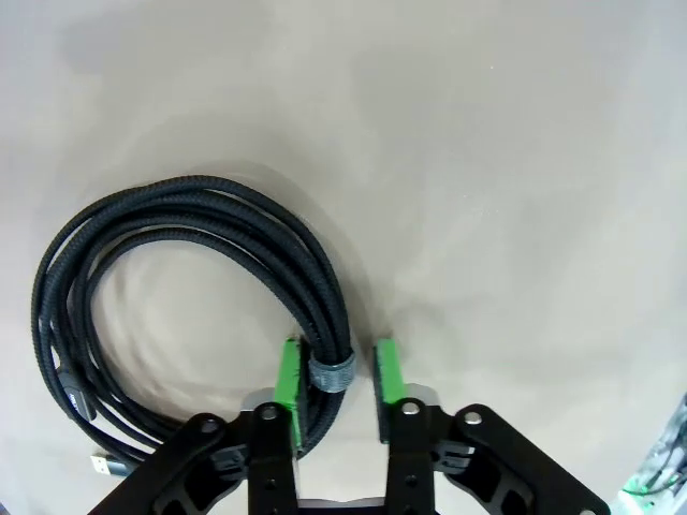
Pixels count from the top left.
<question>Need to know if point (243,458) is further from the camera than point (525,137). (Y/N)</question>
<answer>N</answer>
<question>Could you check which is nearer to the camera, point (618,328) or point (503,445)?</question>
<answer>Point (503,445)</answer>
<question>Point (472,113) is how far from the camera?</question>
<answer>0.118 metres</answer>
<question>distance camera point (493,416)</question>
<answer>0.098 metres</answer>
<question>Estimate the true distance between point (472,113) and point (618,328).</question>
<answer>0.127 metres</answer>
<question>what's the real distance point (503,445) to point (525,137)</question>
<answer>0.100 metres</answer>
